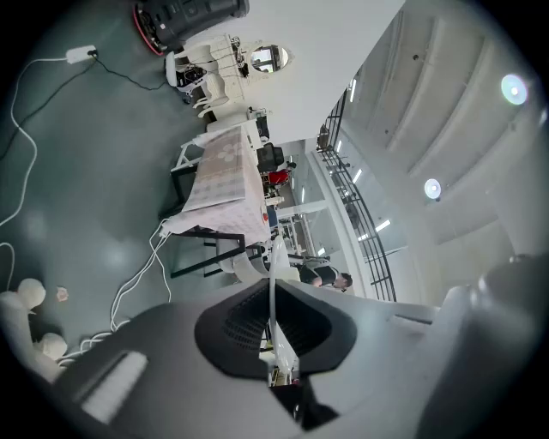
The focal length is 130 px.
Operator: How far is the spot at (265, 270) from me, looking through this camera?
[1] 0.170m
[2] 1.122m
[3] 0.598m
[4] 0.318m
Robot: [2] 1.122m
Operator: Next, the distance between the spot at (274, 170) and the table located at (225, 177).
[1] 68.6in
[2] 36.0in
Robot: [1] 68.6in
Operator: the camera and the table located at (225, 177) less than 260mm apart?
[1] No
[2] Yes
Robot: [1] No
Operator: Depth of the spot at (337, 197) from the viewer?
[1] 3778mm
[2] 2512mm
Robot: [1] 3778mm
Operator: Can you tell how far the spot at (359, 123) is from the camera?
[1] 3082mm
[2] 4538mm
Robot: [2] 4538mm
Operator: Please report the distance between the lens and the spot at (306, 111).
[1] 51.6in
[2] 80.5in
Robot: [2] 80.5in
